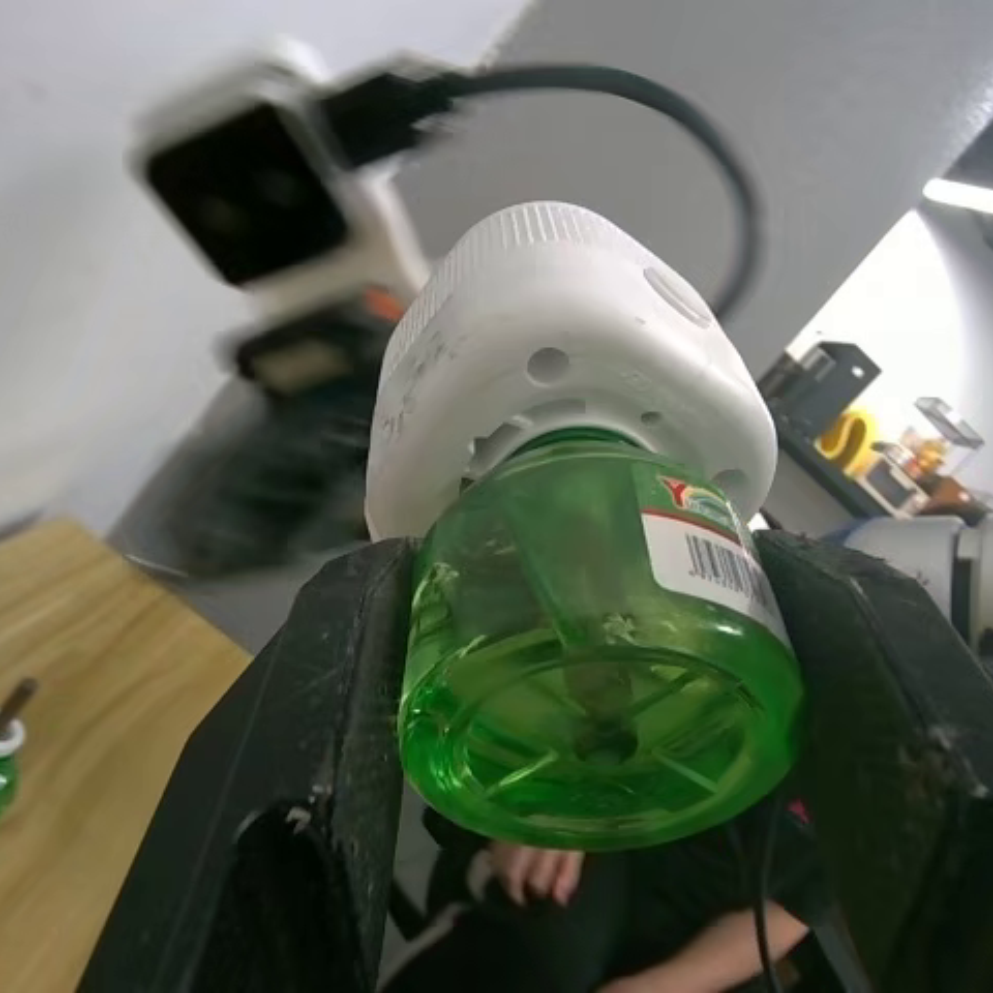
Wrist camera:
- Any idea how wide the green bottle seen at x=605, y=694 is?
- Looks like 3.8 cm.
